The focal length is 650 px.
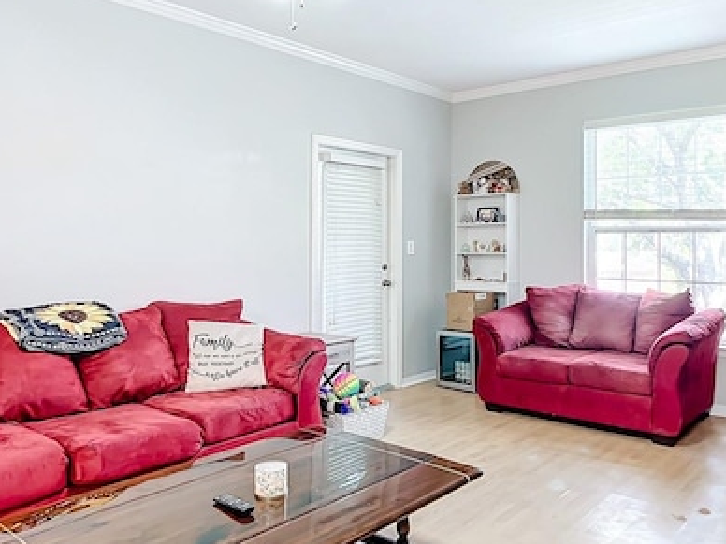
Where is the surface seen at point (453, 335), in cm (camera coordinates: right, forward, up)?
(79, 559, -54)

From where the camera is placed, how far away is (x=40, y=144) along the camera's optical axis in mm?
3550

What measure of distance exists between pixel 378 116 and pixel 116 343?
287cm

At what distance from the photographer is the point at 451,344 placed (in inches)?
224

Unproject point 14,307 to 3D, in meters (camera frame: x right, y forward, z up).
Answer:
(-1.73, 3.50, -0.16)

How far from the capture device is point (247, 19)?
4178mm

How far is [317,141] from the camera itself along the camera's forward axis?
489 centimetres

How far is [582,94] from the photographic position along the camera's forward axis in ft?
17.0

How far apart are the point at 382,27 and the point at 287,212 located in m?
1.46

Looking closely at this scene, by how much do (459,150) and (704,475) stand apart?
11.8 ft

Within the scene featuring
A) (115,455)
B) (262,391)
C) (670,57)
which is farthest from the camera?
(670,57)

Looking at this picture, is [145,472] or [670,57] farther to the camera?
[670,57]

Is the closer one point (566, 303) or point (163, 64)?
point (163, 64)

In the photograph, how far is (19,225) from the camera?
11.5ft

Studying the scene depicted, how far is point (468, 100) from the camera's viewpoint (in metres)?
5.98

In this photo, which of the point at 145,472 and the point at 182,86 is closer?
the point at 145,472

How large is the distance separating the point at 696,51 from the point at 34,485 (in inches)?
187

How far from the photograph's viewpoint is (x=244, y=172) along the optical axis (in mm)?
4472

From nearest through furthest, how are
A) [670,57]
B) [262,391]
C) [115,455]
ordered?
[115,455] < [262,391] < [670,57]

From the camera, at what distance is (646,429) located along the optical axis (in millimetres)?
3997

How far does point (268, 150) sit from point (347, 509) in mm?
3001

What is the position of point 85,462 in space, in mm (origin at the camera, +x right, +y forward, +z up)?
(-1078, 2772, -740)

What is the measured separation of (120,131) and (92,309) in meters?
1.05
